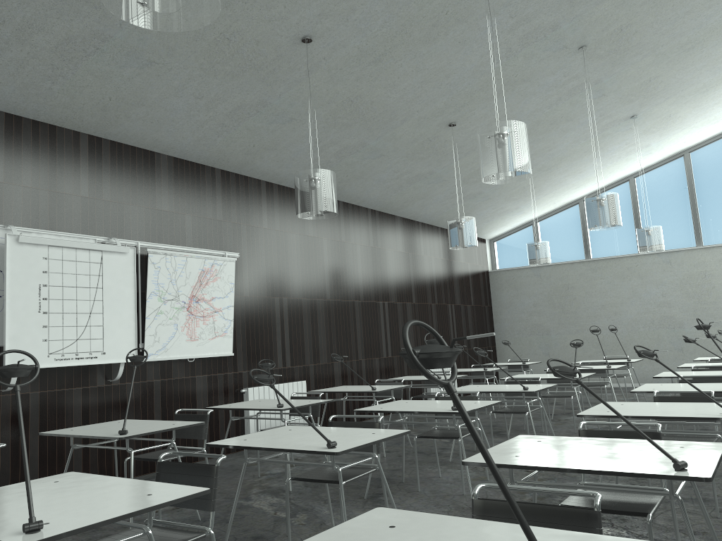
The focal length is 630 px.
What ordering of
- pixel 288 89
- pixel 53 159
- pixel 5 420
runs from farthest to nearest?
pixel 288 89, pixel 53 159, pixel 5 420

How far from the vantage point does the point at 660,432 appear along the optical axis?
292cm

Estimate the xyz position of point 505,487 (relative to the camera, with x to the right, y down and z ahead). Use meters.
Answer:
(0.25, 0.37, 1.08)

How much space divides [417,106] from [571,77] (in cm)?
208

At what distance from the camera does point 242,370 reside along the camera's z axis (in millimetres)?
7207

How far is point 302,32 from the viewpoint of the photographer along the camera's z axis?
5526 millimetres

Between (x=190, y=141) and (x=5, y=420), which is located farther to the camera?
(x=190, y=141)

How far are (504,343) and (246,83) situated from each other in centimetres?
636

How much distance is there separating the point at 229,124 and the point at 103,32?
183 centimetres

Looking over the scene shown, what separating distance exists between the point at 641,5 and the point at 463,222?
119 inches

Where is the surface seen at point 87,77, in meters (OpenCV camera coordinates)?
(-2.30, -1.62, 5.24)

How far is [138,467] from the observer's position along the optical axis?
5963 mm

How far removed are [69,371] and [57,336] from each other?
45cm

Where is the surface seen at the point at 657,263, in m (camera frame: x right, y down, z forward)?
(5.63, -0.13, 11.87)

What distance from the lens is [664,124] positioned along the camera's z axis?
10.3 meters

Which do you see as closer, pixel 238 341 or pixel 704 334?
pixel 238 341

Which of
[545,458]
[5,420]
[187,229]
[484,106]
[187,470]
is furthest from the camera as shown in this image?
[484,106]

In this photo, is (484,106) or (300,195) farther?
(484,106)

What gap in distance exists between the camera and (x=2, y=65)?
4834 millimetres

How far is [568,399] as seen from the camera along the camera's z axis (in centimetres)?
1052

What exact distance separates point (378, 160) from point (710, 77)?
199 inches

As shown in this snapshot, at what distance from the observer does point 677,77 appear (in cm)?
876

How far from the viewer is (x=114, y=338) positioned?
5.63 m
